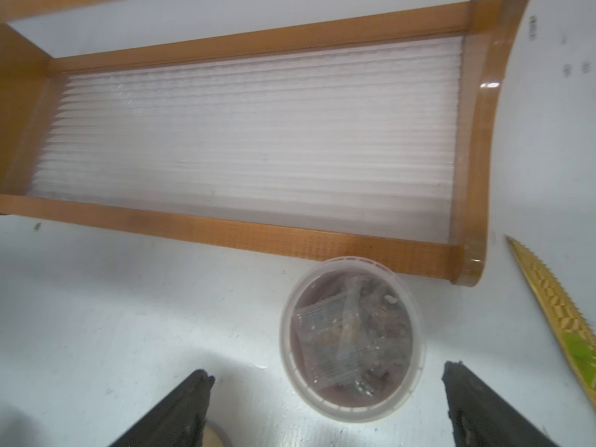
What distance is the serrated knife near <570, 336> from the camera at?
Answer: 13.9 centimetres
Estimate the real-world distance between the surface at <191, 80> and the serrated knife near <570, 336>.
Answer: 37.3 centimetres
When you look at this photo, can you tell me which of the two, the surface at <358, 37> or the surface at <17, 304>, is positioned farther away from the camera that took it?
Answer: the surface at <17, 304>
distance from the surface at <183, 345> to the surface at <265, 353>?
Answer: 7.6 centimetres
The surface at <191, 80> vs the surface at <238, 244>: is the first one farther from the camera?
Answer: yes
